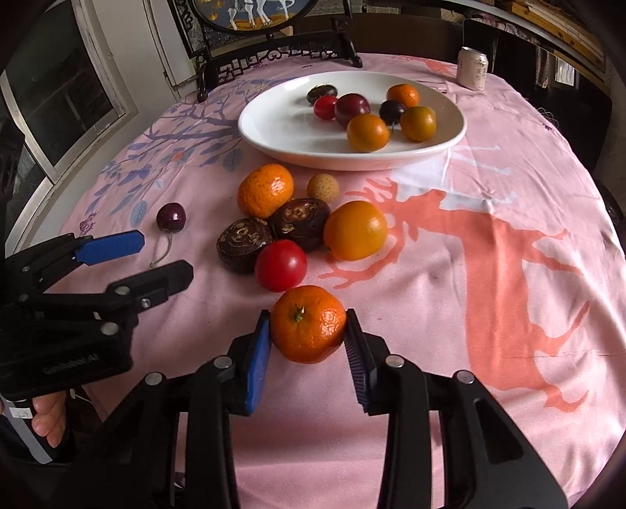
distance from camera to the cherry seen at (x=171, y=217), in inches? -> 7.2 inches.
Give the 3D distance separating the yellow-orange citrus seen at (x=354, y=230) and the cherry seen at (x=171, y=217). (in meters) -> 0.155 meters.
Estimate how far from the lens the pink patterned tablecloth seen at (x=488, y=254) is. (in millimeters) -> 136 millimeters.
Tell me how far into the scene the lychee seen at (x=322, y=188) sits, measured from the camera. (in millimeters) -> 171 millimeters.
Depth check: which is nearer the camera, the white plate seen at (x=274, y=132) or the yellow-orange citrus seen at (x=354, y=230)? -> The yellow-orange citrus.
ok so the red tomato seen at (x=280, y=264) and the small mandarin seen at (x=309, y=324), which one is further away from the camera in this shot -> The red tomato.
